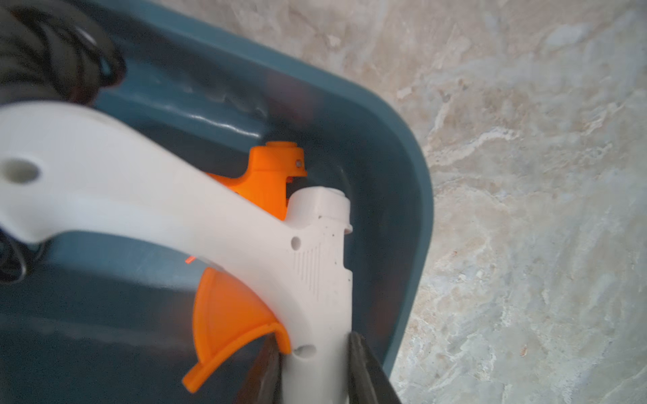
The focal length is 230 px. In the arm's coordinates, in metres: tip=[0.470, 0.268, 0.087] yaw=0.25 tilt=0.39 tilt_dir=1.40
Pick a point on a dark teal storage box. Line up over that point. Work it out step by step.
Dark teal storage box: pixel (97, 342)
Where the gripper would land: (315, 343)
Gap right in the picture ≈ -0.127 m
Gap up in the picture ≈ -0.030 m
Picture right, in the arm's axes = (cos(yaw), sin(yaw)) = (cos(0.25), sin(0.25)) = (0.969, 0.247)
Picture up, in the arm's axes = (-sin(yaw), cos(yaw)) = (-0.247, 0.969)
Move = gap right × picture right + gap up × picture up = -0.127 × (0.969, 0.247) + (-0.030) × (-0.247, 0.969) = (-0.116, -0.060) m
New position = tip + move = (0.470, 0.268) + (-0.116, -0.060) = (0.354, 0.208) m
Distance to move = √((-0.116)² + (-0.060)²) = 0.131 m
Already lined up (within 0.02 m)? 0.131 ≥ 0.02, so no
